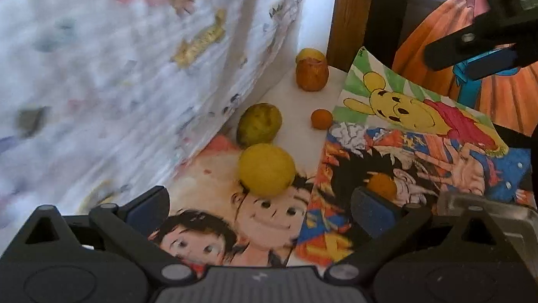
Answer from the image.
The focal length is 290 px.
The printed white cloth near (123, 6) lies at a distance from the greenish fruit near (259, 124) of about 9.5 inches.
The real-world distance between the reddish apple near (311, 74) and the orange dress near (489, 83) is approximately 24.4 inches.
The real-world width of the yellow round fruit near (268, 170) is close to 2.3 inches.
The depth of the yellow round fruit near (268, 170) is 11.1 inches.
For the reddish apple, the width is 2.4 inches.
